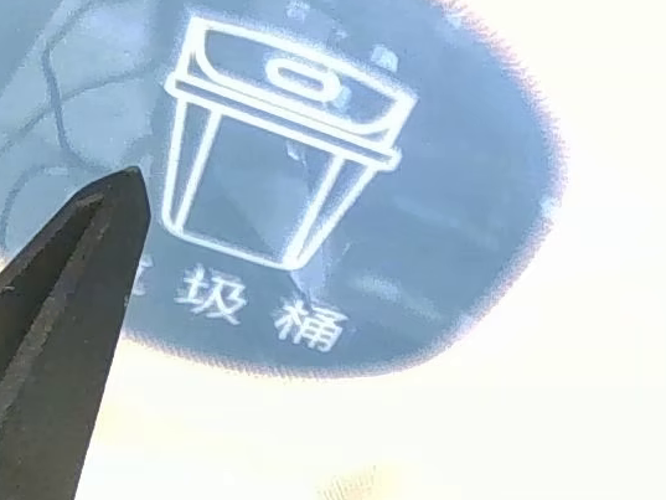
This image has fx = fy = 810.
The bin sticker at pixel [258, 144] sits 0.128 m from the camera.
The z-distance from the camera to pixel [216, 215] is 0.139 m.
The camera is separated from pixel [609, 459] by 0.187 m.
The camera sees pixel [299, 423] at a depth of 0.182 m.
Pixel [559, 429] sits 0.181 m from the camera.
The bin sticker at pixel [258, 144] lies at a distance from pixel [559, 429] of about 0.100 m.
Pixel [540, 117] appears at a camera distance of 0.121 m.
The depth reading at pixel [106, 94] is 0.124 m.
